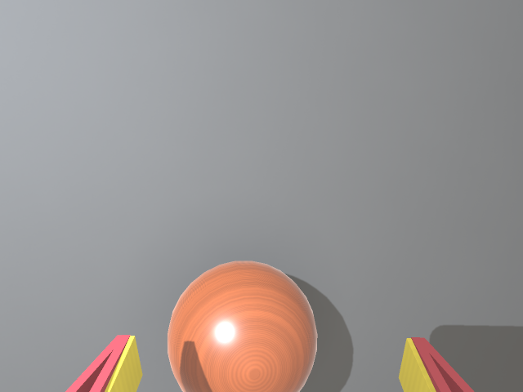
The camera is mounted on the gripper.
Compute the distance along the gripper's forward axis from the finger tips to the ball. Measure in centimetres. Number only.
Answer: 2.0
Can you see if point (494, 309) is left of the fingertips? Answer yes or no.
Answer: No.
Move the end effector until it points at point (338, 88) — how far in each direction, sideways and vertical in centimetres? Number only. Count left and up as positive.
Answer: (-3.8, +6.3)
